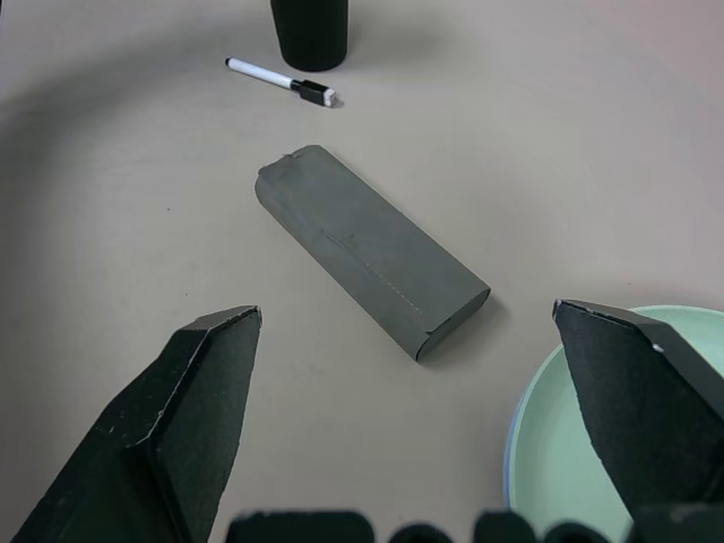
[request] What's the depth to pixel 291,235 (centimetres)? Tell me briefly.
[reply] Measured from the camera, pixel 291,235 is 27.6 centimetres away.
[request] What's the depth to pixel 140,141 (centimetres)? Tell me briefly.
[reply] Measured from the camera, pixel 140,141 is 32.2 centimetres away.
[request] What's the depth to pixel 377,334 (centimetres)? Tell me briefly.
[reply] Measured from the camera, pixel 377,334 is 24.0 centimetres away.
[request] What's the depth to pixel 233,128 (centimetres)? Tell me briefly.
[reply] Measured from the camera, pixel 233,128 is 33.0 centimetres away.
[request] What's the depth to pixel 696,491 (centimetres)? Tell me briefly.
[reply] Measured from the camera, pixel 696,491 is 6.3 centimetres away.
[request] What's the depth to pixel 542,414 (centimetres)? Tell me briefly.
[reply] Measured from the camera, pixel 542,414 is 20.4 centimetres away.
